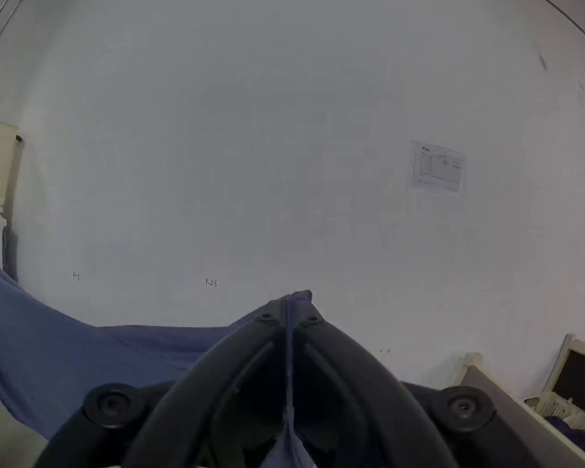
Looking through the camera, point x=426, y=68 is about 0.709m away.
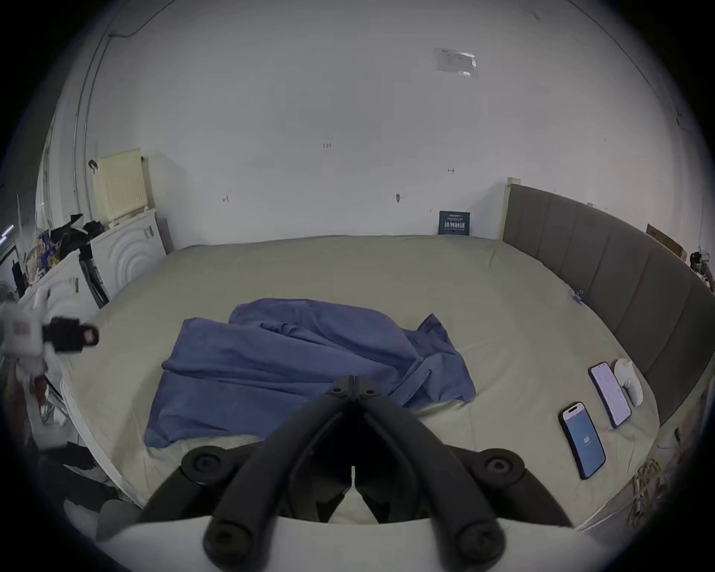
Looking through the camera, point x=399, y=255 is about 0.773m away.
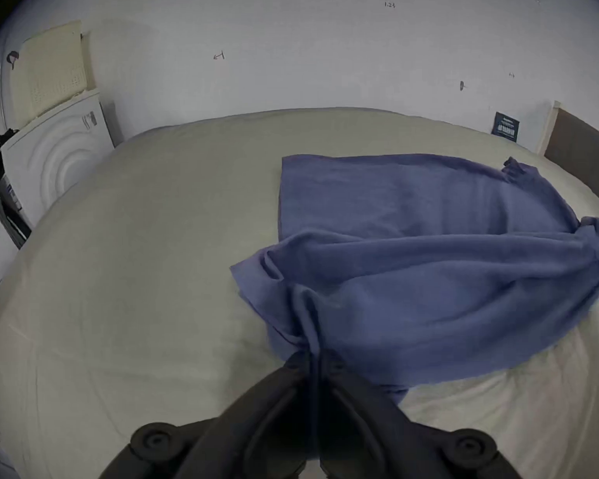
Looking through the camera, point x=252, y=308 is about 0.155m away.
